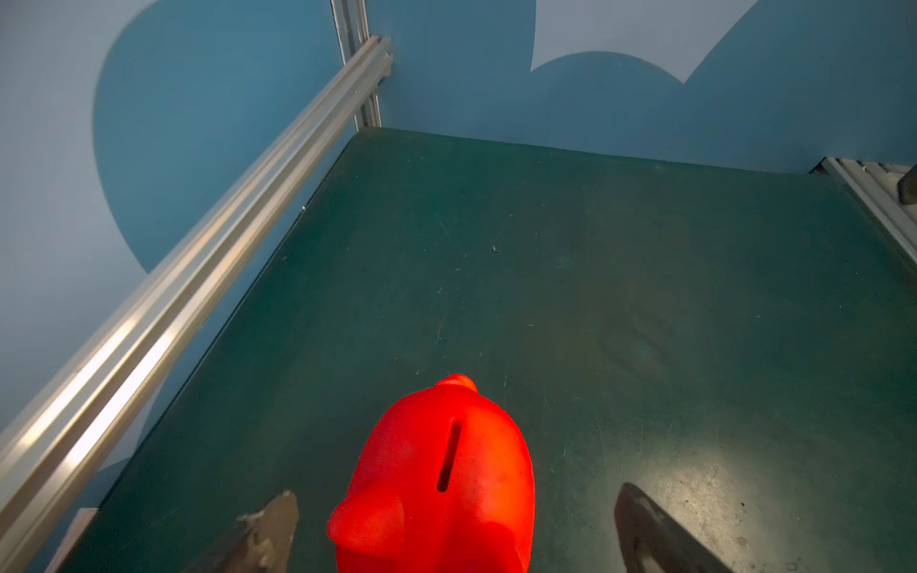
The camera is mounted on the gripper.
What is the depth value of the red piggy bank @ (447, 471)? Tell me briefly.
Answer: Depth: 14.4 centimetres.
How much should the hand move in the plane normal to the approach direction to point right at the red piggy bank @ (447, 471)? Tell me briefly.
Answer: Shift 0.3 centimetres to the left and 4.2 centimetres down.
